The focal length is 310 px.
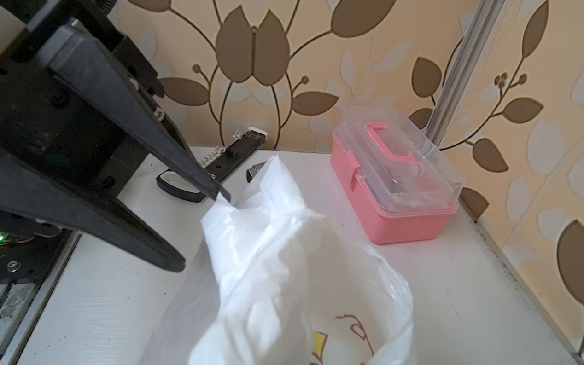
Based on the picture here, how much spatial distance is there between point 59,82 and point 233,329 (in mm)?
138

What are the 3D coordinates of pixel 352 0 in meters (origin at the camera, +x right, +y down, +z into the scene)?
(0.119, -0.329, 0.636)

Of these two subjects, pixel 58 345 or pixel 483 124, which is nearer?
pixel 58 345

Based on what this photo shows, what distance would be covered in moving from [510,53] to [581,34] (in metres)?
0.123

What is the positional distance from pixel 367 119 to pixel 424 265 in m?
0.274

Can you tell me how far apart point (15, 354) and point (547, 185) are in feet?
2.401

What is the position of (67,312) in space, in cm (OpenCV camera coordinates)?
(-27.6, 15.1, 37.6)

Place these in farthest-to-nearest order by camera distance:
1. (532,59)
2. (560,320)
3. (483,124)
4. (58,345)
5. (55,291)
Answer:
(483,124) > (532,59) > (560,320) > (55,291) > (58,345)

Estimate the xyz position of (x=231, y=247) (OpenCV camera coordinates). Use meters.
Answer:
(-0.020, 0.021, 0.105)

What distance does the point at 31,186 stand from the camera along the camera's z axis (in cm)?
12.9

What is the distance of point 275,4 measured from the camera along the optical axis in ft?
2.051

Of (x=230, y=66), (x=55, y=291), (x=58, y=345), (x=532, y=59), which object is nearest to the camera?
(x=58, y=345)

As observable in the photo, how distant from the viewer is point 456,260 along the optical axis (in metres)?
0.534

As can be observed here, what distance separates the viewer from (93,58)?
0.456 ft

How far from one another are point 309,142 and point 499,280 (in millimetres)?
491

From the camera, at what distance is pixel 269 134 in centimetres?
77.6

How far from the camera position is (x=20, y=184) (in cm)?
12.8

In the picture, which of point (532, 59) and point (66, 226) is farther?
point (532, 59)

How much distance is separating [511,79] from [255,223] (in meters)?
0.628

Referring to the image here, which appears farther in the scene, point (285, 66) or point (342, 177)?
point (285, 66)

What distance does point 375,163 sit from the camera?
0.535m

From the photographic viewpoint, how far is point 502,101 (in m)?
0.573

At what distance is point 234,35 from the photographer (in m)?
0.647
